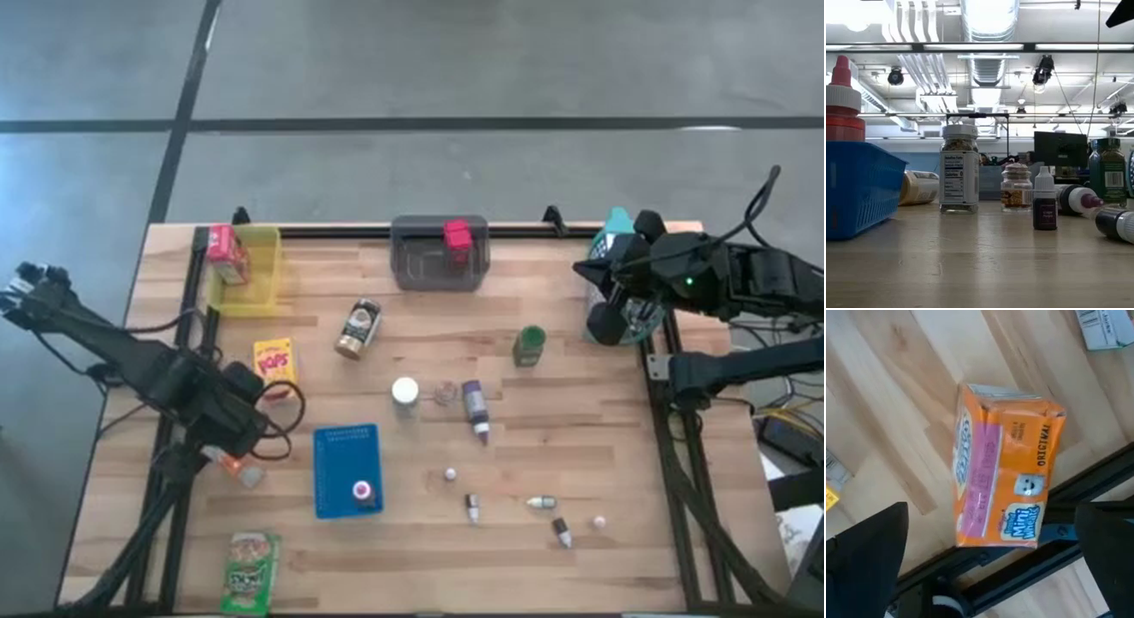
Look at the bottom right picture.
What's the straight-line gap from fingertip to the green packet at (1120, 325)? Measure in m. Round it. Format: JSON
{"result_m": 0.17}

